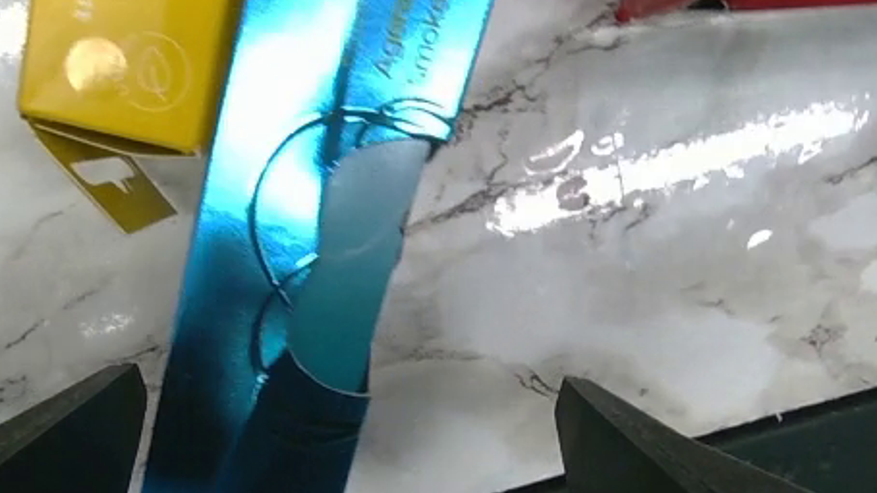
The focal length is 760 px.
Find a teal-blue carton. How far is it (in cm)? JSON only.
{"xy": [335, 161], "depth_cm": 12.9}
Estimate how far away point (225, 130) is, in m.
0.127
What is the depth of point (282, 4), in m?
0.122
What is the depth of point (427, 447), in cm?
20.0
